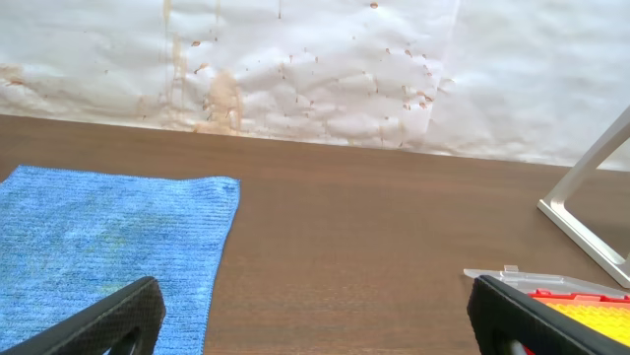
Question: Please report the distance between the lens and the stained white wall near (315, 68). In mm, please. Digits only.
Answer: 570

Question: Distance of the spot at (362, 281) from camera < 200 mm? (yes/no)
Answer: No.

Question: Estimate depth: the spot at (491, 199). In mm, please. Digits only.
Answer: 512

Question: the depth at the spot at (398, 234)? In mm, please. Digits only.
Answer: 410

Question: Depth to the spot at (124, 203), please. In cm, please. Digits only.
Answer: 39.5

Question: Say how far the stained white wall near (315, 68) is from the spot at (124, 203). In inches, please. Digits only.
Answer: 14.8

